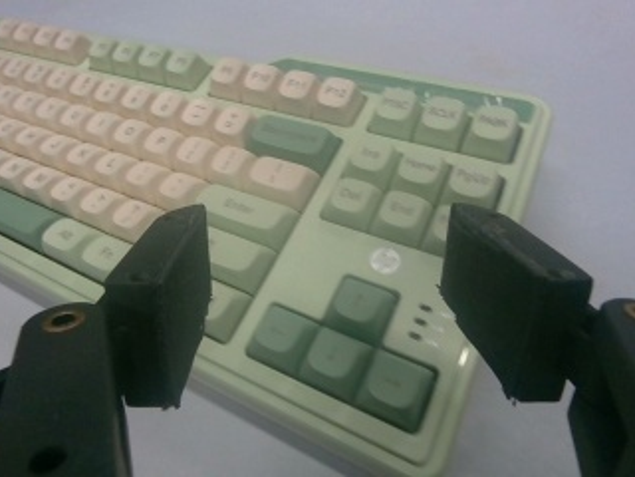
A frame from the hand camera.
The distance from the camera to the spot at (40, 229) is 17.2 cm.
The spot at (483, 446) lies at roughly 13.8 cm from the camera.
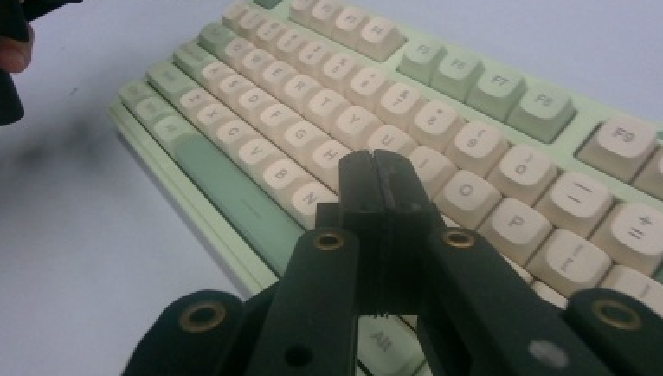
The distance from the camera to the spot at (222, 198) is 15.8 cm.
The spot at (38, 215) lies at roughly 21.3 cm from the camera.
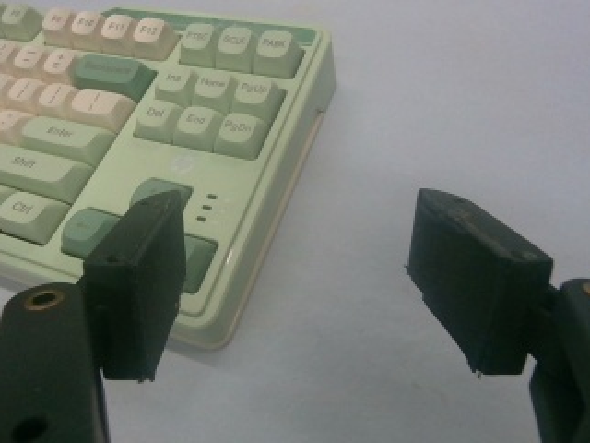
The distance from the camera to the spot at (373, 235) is 16.5 cm.
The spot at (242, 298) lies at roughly 14.5 cm from the camera.
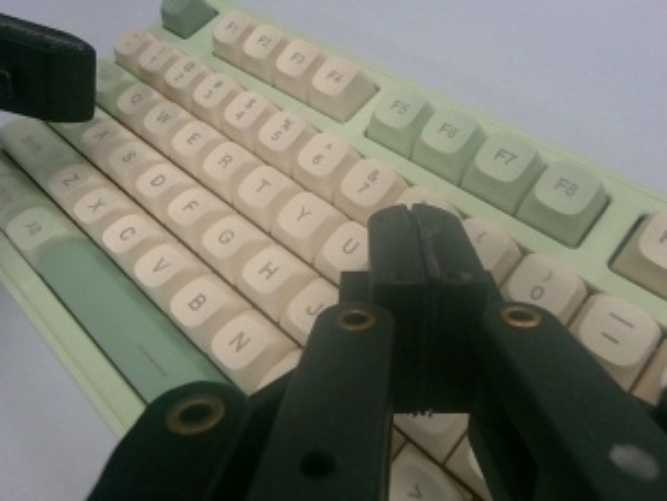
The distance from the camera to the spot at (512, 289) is 11.2 cm.
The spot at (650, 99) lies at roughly 17.9 cm from the camera.
